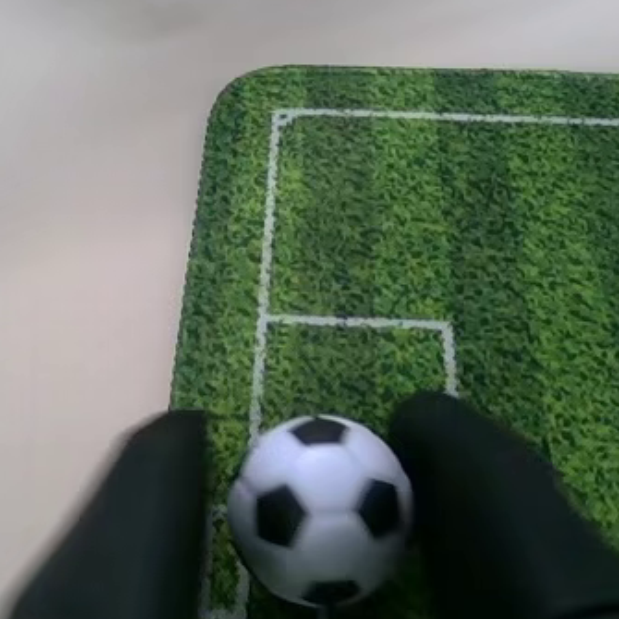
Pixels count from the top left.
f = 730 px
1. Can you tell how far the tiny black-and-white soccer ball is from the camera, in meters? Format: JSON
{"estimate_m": 0.080}
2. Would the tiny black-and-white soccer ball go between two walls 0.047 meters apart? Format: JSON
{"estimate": true}
